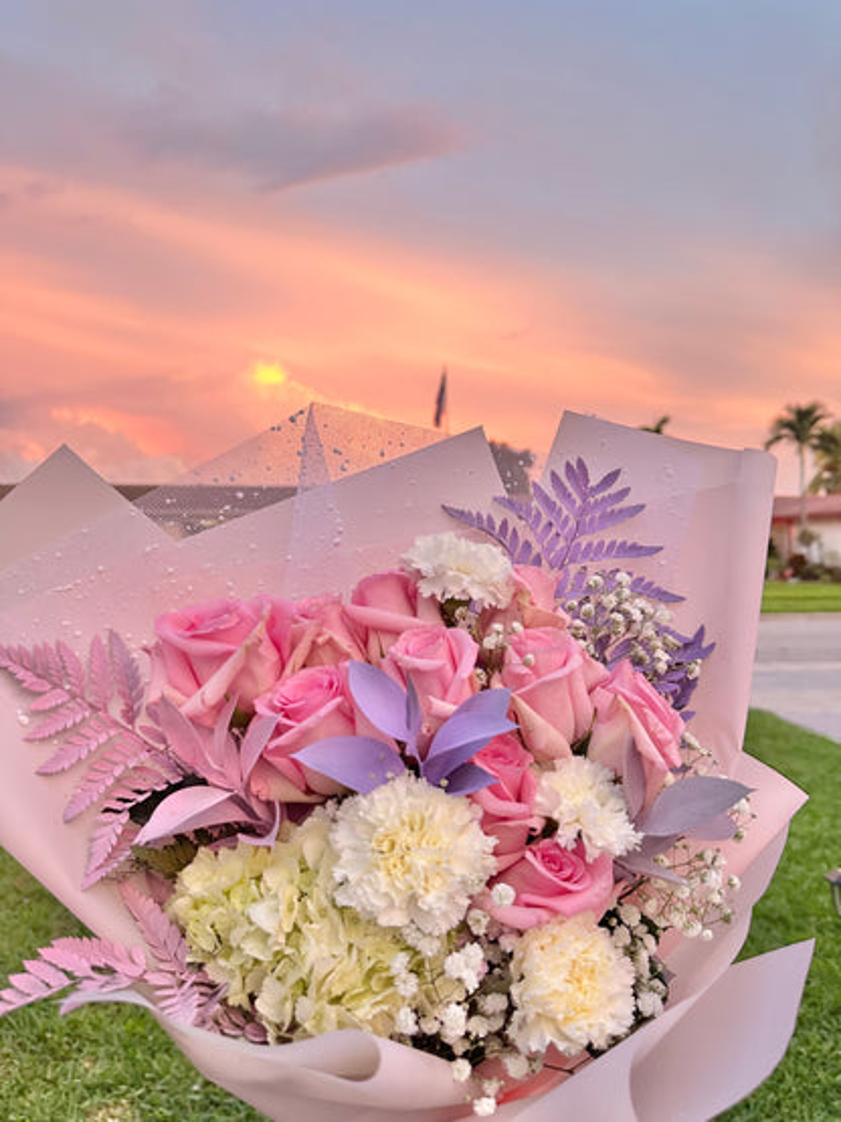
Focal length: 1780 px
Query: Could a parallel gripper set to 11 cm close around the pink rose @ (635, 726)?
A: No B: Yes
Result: B
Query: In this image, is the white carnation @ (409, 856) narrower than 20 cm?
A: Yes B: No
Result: A
